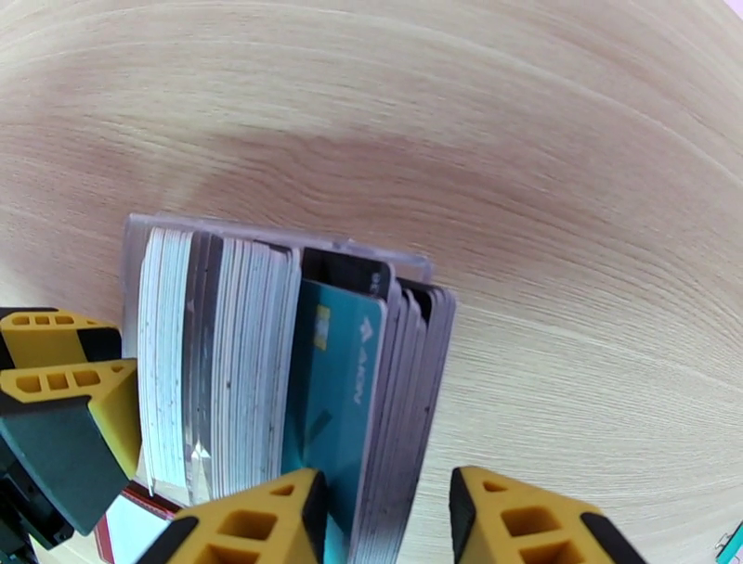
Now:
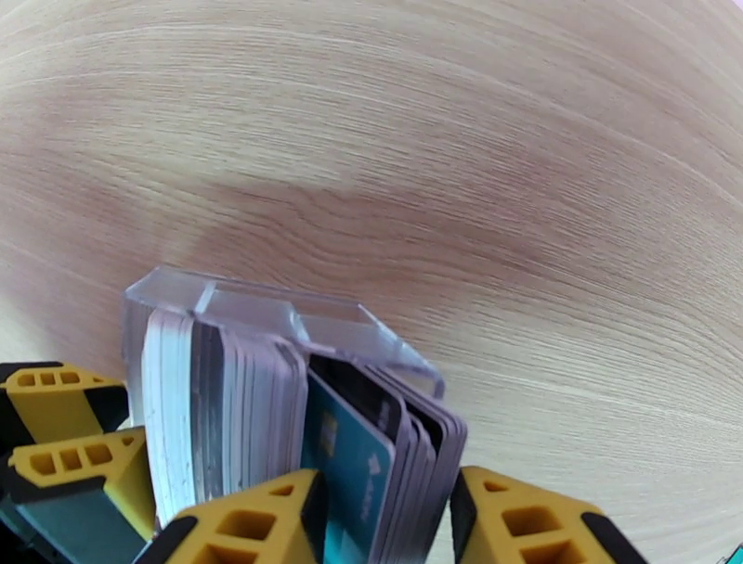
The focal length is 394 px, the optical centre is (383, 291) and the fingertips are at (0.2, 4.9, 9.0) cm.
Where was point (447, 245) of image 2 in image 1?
[431, 185]
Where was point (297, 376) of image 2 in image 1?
[291, 260]
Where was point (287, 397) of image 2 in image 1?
[277, 284]
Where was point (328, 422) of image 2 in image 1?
[321, 315]
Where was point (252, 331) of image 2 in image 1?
[249, 234]
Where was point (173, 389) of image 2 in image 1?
[169, 297]
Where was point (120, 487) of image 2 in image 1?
[105, 408]
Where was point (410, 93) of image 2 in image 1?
[396, 54]
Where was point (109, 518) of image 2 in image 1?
[91, 444]
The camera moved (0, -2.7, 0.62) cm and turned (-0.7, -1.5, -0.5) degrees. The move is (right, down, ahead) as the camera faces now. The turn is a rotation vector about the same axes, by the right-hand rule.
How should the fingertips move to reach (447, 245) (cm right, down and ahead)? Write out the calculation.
Same point in image 1: (431, 185)
Lens distortion: small
Without the rotation = (431, 185) rotated by (0.7, 1.5, 0.5) degrees = (443, 180)
Shift in y = 180 - 245 = -65 px
Pixels from centre = 180 - 291 = -111 px
Depth = (focal length * move down - pixels from centre * move ahead) / shift = (394 * (-2.7) - (-111) * 0.62) / (-65) = (-1063.8 - (-68.82)) / (-65) = -994.98 / (-65) = 15.3 cm
Right of the camera = (x - centre x) * depth / focal length = (447 - 383) * 15.3 / 394 = 2.5 cm
Down from the camera = (y - centre y) * depth / focal length = (245 - 291) * 15.3 / 394 = -1.8 cm
Offset = (right, down, depth) - fingertips = (2.5, -1.8, 15.3) - (0.2, 4.9, 9.0) = (2.3, -6.7, 6.3) cm
Between the fingers? no
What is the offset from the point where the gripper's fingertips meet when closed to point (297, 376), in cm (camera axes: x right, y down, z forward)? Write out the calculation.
Same point in image 1: (291, 260)
Lens distortion: small
Without the rotation = (291, 260) rotated by (0.7, 1.5, 0.5) degrees = (302, 255)
Shift in y = 255 - 376 = -121 px
Pixels from centre = 255 - 291 = -36 px
Depth = (focal length * move down - pixels from centre * move ahead) / shift = (394 * (-2.7) - (-36) * 0.62) / (-121) = (-1063.8 - (-22.32)) / (-121) = -1041.48 / (-121) = 8.6 cm
Right of the camera = (x - centre x) * depth / focal length = (297 - 383) * 8.6 / 394 = -1.9 cm
Down from the camera = (y - centre y) * depth / focal length = (376 - 291) * 8.6 / 394 = 1.9 cm
Offset = (right, down, depth) - fingertips = (-1.9, 1.9, 8.6) - (0.2, 4.9, 9.0) = (-2.1, -3.0, -0.4) cm
Between the fingers? no
